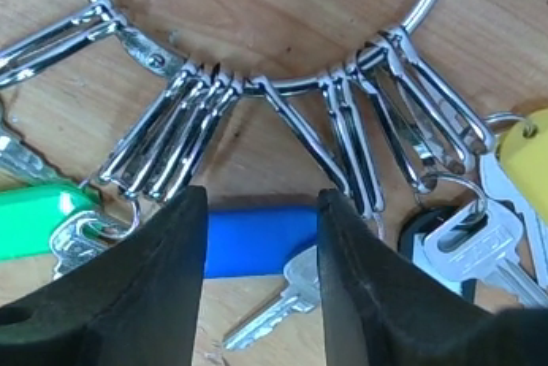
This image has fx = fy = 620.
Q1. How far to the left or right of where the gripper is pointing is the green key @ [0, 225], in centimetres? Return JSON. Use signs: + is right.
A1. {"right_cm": -6.8}

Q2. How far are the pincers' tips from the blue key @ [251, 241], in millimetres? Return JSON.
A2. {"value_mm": 17}

